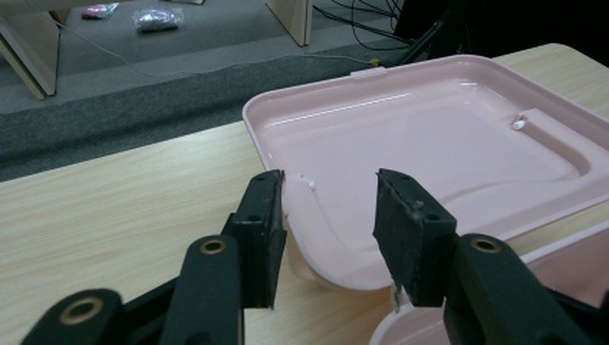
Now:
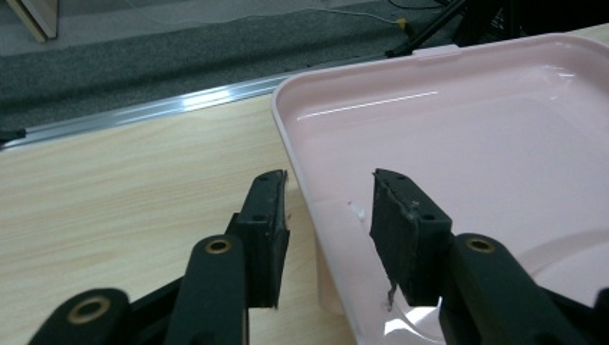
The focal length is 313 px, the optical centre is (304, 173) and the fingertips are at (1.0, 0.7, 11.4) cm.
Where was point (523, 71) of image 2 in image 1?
[440, 84]
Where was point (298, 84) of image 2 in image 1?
[262, 100]
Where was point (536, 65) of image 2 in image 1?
[448, 79]
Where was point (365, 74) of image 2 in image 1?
[316, 90]
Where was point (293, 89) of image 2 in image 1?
[259, 105]
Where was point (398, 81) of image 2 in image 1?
[343, 94]
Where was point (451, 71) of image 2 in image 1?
[384, 86]
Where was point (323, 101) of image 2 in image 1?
[286, 113]
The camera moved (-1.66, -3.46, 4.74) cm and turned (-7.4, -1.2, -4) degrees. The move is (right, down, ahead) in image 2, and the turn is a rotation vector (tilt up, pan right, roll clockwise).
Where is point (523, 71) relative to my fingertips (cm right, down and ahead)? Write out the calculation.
Same point in image 1: (440, 84)
Lens distortion: small
Without the rotation = (440, 84) rotated by (7.4, 1.2, 4) degrees = (462, 48)
Shift in x = 462 - 523 = -61 px
Pixels from centre = 462 - 304 = 158 px
Depth = (focal length * move right - pixels from centre * move ahead) / shift = (313 * (-1.66) - 158 * 4.74) / (-61) = (-519.58 - 748.92) / (-61) = -1268.5 / (-61) = 20.8 cm
Right of the camera ≈ 14.7 cm
Down from the camera ≈ -6.9 cm
Offset = (right, down, depth) - fingertips = (14.7, -6.9, 20.8) - (1.0, 0.7, 11.4) = (13.7, -7.6, 9.4) cm
If I closed now, would that point be between the fingertips? no
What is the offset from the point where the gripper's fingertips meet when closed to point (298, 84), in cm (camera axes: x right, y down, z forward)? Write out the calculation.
Same point in image 1: (262, 100)
Lens distortion: small
Without the rotation = (262, 100) rotated by (7.4, 1.2, 4) degrees = (274, 53)
Shift in y = 53 - 84 = -31 px
Pixels from centre = 53 - 173 = -120 px
Depth = (focal length * move down - pixels from centre * move ahead) / shift = (313 * (-3.46) - (-120) * 4.74) / (-31) = (-1082.98 - (-568.8)) / (-31) = -514.18 / (-31) = 16.6 cm
Right of the camera = (x - centre x) * depth / focal length = (298 - 304) * 16.6 / 313 = -0.3 cm
Down from the camera = (y - centre y) * depth / focal length = (84 - 173) * 16.6 / 313 = -4.7 cm
Offset = (right, down, depth) - fingertips = (-0.3, -4.7, 16.6) - (1.0, 0.7, 11.4) = (-1.3, -5.4, 5.2) cm
If I closed now, would that point be between the fingertips? no
